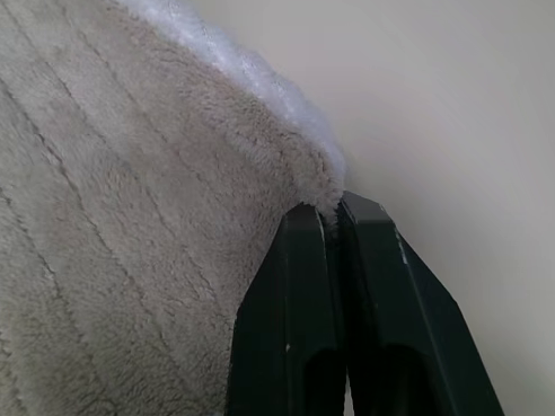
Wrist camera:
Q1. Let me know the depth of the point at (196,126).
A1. About 100 millimetres

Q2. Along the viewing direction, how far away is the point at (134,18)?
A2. About 107 millimetres

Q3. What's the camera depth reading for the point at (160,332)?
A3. About 84 millimetres

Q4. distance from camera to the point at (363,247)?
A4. About 69 millimetres

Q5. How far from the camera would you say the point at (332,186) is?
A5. About 90 millimetres

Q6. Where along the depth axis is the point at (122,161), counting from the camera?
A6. About 97 millimetres

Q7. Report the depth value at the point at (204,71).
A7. About 102 millimetres

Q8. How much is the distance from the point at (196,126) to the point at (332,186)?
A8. About 34 millimetres

